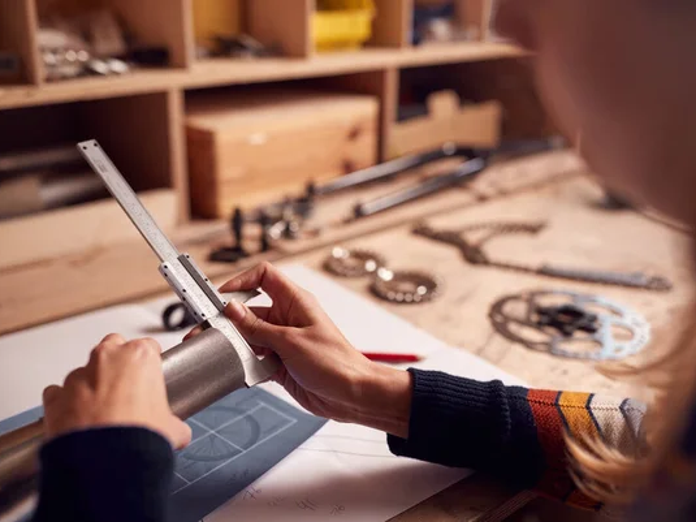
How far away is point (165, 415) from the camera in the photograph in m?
0.55

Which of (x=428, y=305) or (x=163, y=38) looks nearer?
(x=428, y=305)

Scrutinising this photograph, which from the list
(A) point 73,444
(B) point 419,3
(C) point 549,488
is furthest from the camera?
(B) point 419,3

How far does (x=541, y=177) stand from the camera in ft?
5.10

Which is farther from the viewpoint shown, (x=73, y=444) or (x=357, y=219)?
(x=357, y=219)

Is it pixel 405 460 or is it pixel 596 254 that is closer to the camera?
pixel 405 460

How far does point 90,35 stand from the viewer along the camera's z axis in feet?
3.95

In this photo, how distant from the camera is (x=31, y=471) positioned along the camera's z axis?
0.53 meters

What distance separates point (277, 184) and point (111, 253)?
343 millimetres

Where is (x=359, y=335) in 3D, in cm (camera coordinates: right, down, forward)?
(1, 9, 88)

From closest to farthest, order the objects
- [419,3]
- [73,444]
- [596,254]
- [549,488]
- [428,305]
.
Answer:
[73,444] → [549,488] → [428,305] → [596,254] → [419,3]

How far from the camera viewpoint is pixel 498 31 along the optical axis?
51cm

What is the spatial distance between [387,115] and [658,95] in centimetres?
114

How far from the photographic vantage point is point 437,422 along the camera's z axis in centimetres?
67

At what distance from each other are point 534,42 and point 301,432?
16.4 inches

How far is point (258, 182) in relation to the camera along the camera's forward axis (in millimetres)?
1297

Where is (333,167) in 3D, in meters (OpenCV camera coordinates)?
(-0.03, -0.18, 1.44)

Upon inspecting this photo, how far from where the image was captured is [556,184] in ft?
5.09

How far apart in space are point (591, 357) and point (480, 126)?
104cm

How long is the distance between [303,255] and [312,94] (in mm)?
507

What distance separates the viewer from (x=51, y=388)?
558 millimetres

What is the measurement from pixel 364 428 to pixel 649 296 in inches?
20.0

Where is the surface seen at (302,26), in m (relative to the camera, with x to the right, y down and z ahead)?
(-0.08, -0.42, 1.34)
